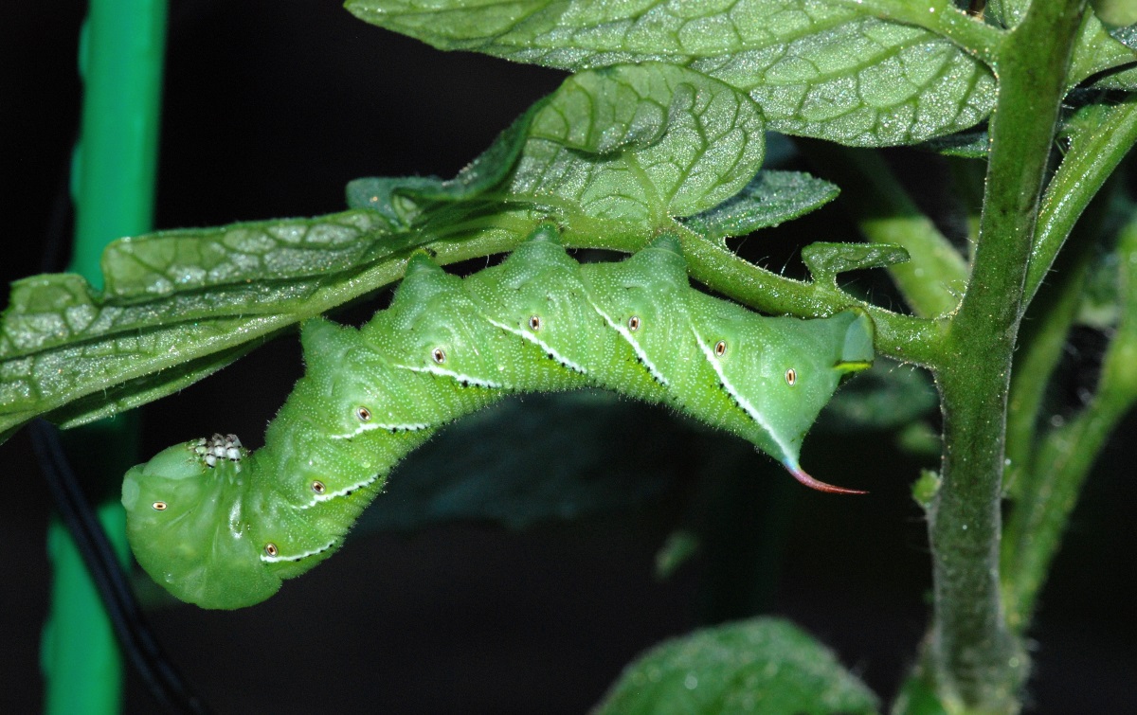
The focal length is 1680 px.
the green leaf near (601, 154) depth estimate ... 15.0 cm
the spot at (106, 223) distance to camera ... 17.6 cm
distance from camera to the spot at (984, 437) ... 15.5 cm
closer to camera (the spot at (228, 529) vs the spot at (709, 260)) ... The spot at (709, 260)
